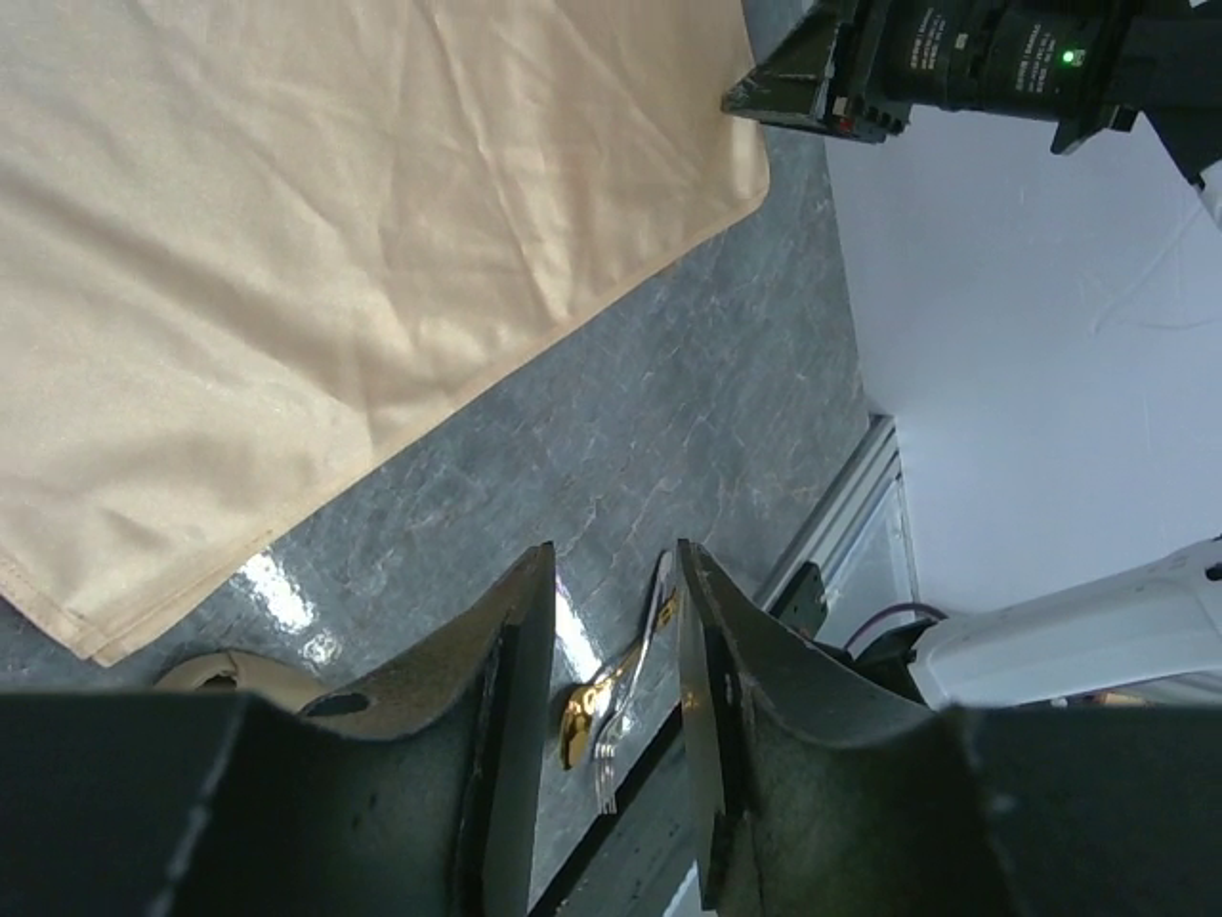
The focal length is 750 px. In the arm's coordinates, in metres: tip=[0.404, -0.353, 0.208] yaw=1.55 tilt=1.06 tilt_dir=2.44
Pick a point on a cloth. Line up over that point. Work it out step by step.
Cloth: at (298, 220)
Going straight down, the gripper lands at: (222, 466)
Offset right in the picture ~ 0.033 m
Offset up in the picture ~ 0.093 m
Picture right, in the arm's axes = (cos(yaw), sin(yaw)) = (cos(1.55), sin(1.55)) = (0.021, 1.000)
Picture up, in the arm's axes = (-sin(yaw), cos(yaw)) = (-1.000, 0.021)
Move = offset right * picture right + offset up * picture up = 0.033 * (0.021, 1.000) + 0.093 * (-1.000, 0.021) = (-0.092, 0.035) m
Goal = tip + move = (0.404, -0.353) + (-0.092, 0.035) = (0.312, -0.318) m
Distance to move = sqrt((-0.092)**2 + 0.035**2) = 0.098 m
Lined up already (within 0.02 m)? 0.098 >= 0.02, so no
